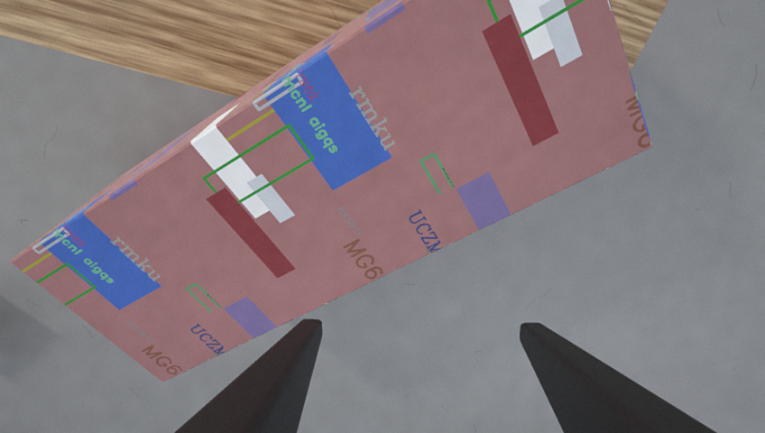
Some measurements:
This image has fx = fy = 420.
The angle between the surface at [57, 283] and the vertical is 90 degrees.
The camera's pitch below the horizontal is 60 degrees.
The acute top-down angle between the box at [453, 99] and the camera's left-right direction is 31 degrees.
